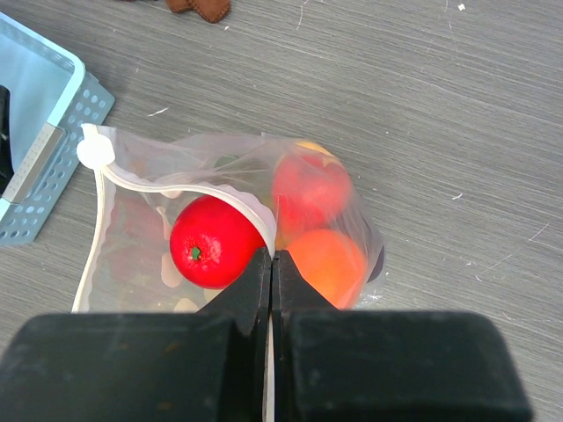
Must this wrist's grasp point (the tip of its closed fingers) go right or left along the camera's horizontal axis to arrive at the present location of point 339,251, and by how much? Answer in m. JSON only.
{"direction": "right", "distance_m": 0.046}

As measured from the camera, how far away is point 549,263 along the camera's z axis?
1.181 feet

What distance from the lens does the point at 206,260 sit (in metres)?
0.257

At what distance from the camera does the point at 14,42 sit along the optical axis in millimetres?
398

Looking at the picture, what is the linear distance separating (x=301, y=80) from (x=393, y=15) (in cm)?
12.6

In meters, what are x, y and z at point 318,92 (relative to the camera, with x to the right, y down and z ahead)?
(0.045, -0.135, 0.381)

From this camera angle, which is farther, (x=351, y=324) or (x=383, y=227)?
(x=383, y=227)

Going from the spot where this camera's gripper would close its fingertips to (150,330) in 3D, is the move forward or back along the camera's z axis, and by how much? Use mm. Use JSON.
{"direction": "back", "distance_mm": 115}

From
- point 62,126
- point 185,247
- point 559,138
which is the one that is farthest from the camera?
point 559,138

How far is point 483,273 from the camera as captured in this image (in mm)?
363

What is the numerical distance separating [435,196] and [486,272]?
3.78 inches

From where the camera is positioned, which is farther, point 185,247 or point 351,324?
point 185,247

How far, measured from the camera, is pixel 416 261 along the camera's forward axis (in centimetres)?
36.7

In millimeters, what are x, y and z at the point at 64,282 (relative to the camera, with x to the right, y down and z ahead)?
(-239, 76, 385)

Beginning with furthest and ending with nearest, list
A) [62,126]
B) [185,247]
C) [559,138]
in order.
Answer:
1. [559,138]
2. [62,126]
3. [185,247]

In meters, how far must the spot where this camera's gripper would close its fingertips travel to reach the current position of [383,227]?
0.250

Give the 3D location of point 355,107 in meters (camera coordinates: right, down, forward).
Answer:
(0.087, -0.118, 0.378)

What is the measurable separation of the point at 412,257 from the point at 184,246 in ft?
0.791

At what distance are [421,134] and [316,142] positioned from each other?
0.115 metres

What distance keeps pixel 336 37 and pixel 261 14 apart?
0.291 ft

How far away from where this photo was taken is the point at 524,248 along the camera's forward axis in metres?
0.362

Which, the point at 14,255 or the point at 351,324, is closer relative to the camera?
the point at 351,324

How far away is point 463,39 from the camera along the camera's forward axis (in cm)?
37.5

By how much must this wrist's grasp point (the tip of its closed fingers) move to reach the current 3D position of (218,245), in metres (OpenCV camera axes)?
(-0.041, 0.005, 0.106)

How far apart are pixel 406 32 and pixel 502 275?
11.13 inches

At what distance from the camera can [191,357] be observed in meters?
0.033

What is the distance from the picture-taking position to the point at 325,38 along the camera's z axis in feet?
1.257
